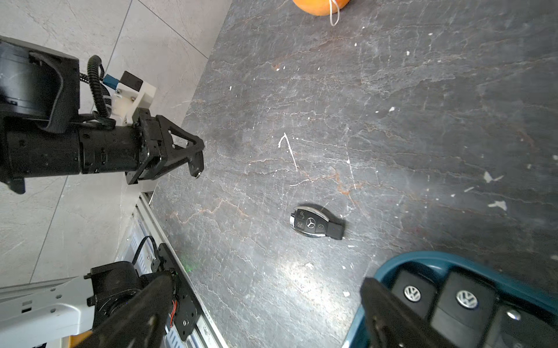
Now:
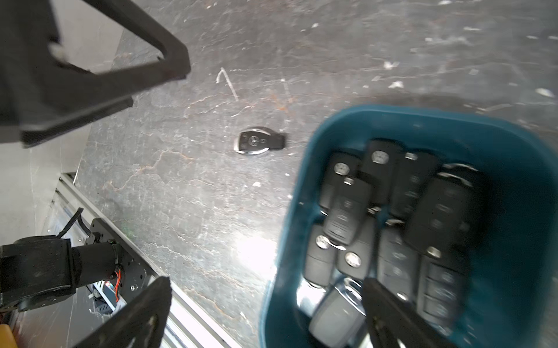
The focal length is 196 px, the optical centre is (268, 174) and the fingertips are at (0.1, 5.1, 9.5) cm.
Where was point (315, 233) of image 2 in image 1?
out of view
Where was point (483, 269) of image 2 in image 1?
out of view
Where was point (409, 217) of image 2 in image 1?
out of view
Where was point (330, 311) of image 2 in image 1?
out of view
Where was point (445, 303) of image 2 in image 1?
out of view
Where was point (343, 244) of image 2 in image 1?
out of view
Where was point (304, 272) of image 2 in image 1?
out of view
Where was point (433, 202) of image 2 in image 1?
out of view
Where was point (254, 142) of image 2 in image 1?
[311, 224]
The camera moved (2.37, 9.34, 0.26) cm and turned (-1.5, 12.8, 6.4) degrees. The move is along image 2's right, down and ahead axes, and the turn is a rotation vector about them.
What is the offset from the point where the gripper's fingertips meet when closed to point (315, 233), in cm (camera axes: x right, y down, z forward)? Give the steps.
Same point in image 1: out of view, so can't triangulate
Depth ≈ 21.8 cm
Right of the camera ≈ 5.2 cm
Down from the camera ≈ 6.1 cm
From the fingertips = (right, down, depth) − fingertips = (5.2, 6.1, 21.8) − (0.1, 5.1, 9.5) = (5.1, 1.0, 12.3) cm
Between the fingers? no
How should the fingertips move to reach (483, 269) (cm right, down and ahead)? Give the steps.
Same point in image 1: out of view, so can't triangulate
Depth ≈ 15.9 cm
Right of the camera ≈ 17.5 cm
Down from the camera ≈ 7.2 cm
From the fingertips = (right, down, depth) − fingertips = (17.5, 7.2, 15.9) − (0.1, 5.1, 9.5) = (17.4, 2.1, 6.4) cm
Between the fingers? no
